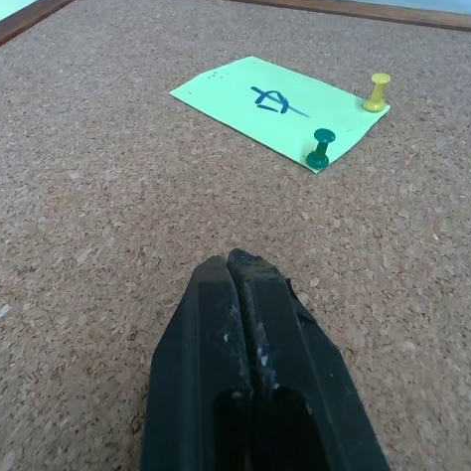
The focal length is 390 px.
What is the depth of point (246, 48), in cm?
19.9
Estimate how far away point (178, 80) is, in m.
0.177
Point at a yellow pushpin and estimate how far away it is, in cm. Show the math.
Pixel: (377, 90)
Edge pixels: (372, 111), (383, 73)
Apparent size = √((383 − 372)² + (111 − 73)²) = 40 px
True size ≈ 1.4 cm
Distance from the camera = focal length × true size ÷ apparent size = 390 × 1.4 ÷ 40 = 13.7 cm
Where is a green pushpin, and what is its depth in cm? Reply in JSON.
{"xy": [318, 154], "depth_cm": 13.5}
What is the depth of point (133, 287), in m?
0.106
